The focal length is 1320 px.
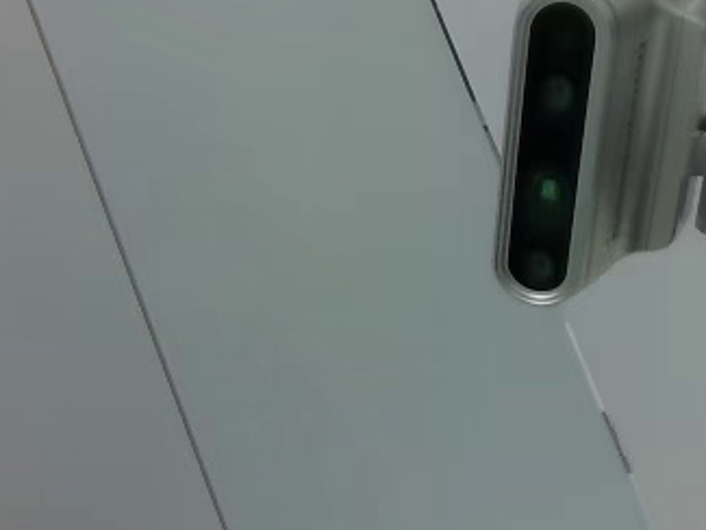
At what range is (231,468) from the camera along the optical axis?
651 millimetres

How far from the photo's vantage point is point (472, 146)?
3.197 ft

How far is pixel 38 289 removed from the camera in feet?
1.938

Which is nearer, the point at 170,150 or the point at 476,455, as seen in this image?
the point at 170,150

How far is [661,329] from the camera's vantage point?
3.118 ft

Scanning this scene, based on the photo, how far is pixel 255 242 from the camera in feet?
2.401

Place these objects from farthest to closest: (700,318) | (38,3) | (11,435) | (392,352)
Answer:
(700,318) > (392,352) > (38,3) > (11,435)

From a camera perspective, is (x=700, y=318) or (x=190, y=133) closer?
(x=190, y=133)

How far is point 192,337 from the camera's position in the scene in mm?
662

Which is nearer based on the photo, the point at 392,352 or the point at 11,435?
the point at 11,435

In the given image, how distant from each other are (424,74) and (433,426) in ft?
0.914

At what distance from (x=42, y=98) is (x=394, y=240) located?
0.920 ft

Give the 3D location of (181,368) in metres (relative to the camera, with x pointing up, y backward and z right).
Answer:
(-0.051, -0.648, -0.084)

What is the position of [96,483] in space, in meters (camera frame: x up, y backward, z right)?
(-0.097, -0.576, -0.113)

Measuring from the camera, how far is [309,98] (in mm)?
827

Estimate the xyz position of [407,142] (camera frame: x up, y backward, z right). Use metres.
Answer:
(0.083, -0.902, 0.036)

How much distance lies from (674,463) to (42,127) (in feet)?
1.747

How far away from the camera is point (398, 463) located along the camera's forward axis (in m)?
0.762

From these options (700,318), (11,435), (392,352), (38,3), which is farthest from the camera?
(700,318)

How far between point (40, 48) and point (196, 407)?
196mm

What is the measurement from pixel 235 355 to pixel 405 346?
0.156m

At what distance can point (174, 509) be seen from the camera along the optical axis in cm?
60.8
